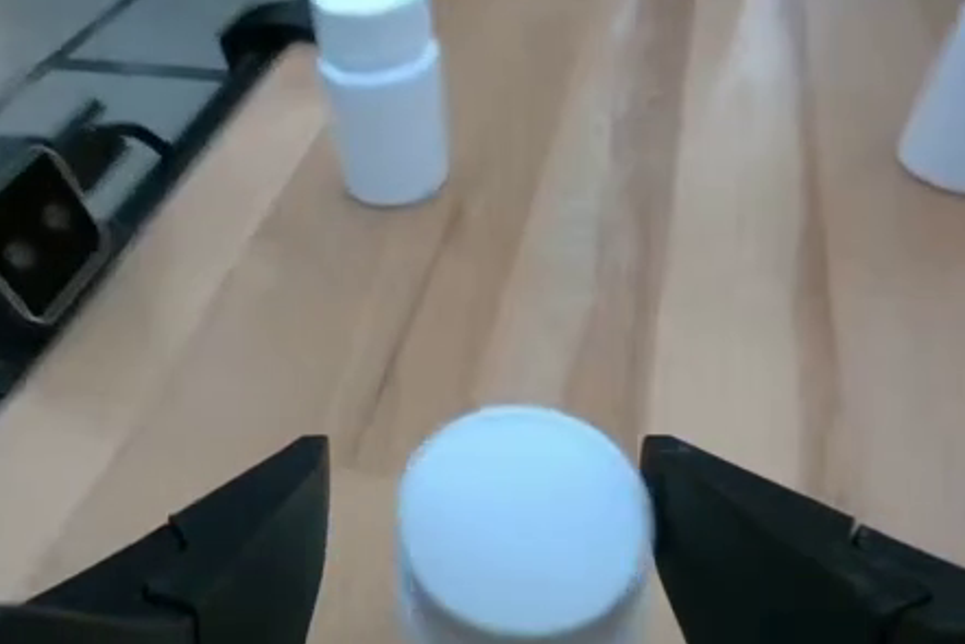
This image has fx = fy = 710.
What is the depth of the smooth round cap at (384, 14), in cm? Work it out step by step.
Real size ≈ 3.4 cm
Opposite edges: (315, 24), (428, 8)
Apparent size = √((428 − 315)² + (24 − 8)²) = 114 px
Depth = focal length × real size / apparent size = 710 × 3.4 / 114 = 21.2 cm
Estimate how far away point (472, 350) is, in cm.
20.8
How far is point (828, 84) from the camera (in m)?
0.276
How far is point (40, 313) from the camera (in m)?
0.218
